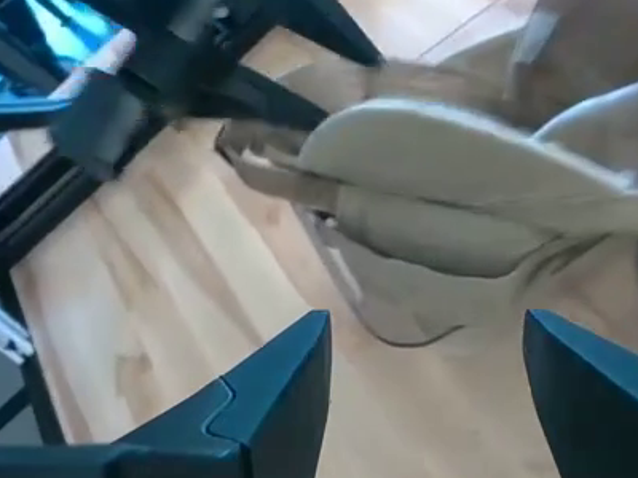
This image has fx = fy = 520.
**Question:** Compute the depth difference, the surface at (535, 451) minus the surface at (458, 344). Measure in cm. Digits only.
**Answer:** -4.5

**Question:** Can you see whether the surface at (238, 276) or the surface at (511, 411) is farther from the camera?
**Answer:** surface at (238, 276)

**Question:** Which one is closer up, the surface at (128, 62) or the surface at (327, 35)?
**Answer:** surface at (128, 62)

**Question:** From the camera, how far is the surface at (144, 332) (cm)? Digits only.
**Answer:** 46.4

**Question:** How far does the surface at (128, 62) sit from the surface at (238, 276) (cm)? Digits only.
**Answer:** 25.0

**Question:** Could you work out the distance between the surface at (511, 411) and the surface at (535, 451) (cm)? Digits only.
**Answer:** 2.6

